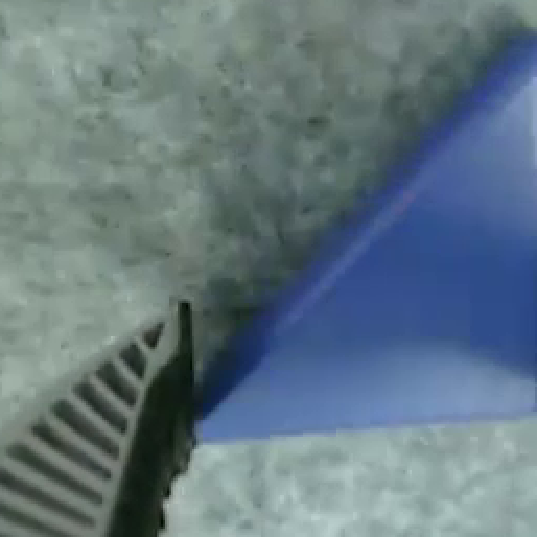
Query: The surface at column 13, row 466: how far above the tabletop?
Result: 3.1 cm
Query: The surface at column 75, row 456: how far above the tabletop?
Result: 2.8 cm
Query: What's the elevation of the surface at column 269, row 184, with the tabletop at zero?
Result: 0.0 cm
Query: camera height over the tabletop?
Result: 10.8 cm
